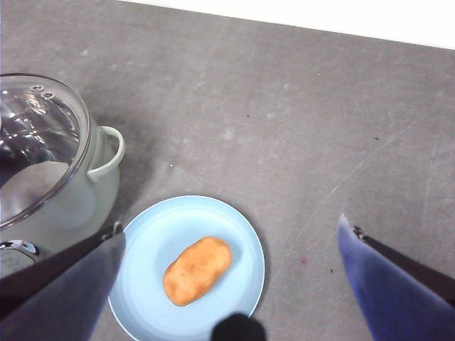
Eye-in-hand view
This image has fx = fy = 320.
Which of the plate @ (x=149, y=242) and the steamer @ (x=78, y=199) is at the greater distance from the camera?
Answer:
The plate.
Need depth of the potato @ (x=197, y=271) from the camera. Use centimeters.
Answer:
Roughly 37.4 cm.
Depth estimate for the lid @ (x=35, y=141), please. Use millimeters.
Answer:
Roughly 467 mm.
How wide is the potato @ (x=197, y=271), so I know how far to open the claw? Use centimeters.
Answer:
Roughly 5.4 cm.
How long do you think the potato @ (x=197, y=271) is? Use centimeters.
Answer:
Roughly 9.3 cm.
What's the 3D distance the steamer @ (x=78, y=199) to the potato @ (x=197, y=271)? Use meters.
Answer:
Roughly 0.163 m.
